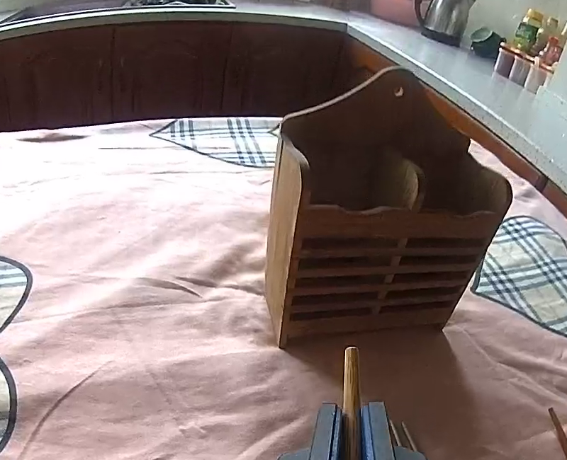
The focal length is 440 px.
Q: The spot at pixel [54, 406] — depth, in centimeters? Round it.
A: 23 cm, roughly.
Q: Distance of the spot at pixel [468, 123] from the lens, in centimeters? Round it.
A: It's roughly 79 cm from the lens.
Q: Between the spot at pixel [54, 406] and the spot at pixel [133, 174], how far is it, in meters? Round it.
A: About 0.29 m, straight-line.
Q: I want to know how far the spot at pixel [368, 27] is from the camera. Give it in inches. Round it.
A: Somewhere near 52 in.
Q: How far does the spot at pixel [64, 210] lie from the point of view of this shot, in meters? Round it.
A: Estimated at 0.40 m.
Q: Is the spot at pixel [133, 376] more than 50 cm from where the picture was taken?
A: No.
